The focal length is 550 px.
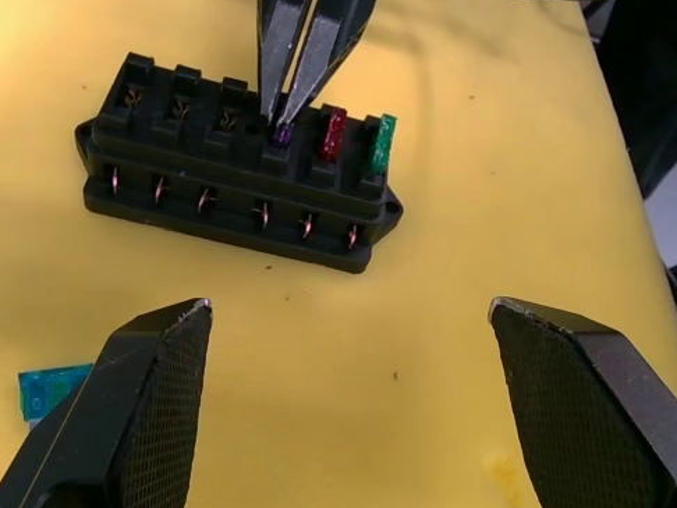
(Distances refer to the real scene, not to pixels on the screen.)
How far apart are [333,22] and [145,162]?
2.80 inches

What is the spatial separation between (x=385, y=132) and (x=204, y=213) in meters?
0.064

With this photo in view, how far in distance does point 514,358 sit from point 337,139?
0.100 meters

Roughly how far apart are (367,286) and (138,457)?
0.469 feet

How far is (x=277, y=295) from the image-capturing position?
188mm

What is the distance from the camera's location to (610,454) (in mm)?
66

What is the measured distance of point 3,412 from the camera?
0.452ft

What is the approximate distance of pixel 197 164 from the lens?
167mm

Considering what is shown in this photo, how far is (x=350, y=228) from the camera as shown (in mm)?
182

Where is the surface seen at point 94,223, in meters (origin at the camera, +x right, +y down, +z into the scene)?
(-0.081, -0.010, 0.179)

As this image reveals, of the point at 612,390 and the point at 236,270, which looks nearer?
the point at 612,390

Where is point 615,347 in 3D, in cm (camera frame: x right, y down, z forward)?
(3.6, 1.2, 7.4)

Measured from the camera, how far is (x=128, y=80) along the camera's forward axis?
172 mm

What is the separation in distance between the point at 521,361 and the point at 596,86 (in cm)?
26.7

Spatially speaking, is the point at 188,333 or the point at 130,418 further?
the point at 188,333

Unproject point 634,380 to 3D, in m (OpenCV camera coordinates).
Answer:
(0.036, 0.015, 0.069)

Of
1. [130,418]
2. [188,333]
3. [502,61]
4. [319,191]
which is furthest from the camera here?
[502,61]

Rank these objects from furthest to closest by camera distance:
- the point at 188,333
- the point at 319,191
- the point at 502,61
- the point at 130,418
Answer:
the point at 502,61 > the point at 319,191 > the point at 188,333 > the point at 130,418

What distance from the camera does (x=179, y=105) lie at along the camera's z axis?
0.172 meters

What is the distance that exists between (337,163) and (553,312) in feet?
0.329

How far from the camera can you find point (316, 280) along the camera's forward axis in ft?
0.640

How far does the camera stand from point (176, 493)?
76mm

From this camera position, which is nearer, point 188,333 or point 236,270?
point 188,333
